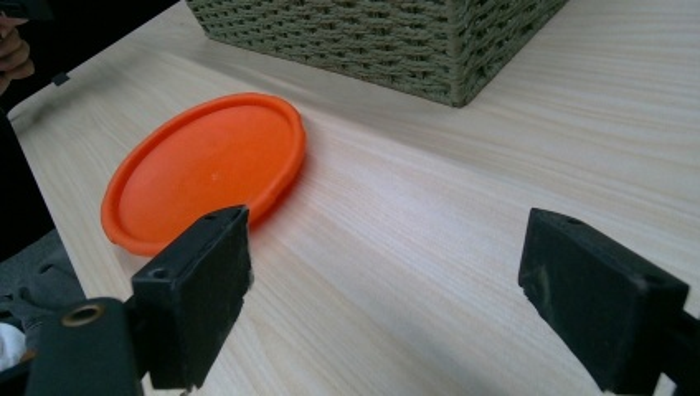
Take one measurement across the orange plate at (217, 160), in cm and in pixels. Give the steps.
Real size ≈ 15.1 cm
Opposite edges: (102, 203), (305, 138)
Size in the image = √((305 − 102)² + (203 − 138)²) = 213 px
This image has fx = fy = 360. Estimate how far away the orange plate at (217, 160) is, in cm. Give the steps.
Distance = focal length × real size ÷ size in the image = 360 × 15.1 ÷ 213 = 25.5 cm
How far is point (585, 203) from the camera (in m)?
0.164
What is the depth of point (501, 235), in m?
0.168
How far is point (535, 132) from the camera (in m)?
0.199
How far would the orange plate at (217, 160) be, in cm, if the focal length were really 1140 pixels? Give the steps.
Distance = focal length × real size ÷ size in the image = 1140 × 15.1 ÷ 213 = 80.8 cm
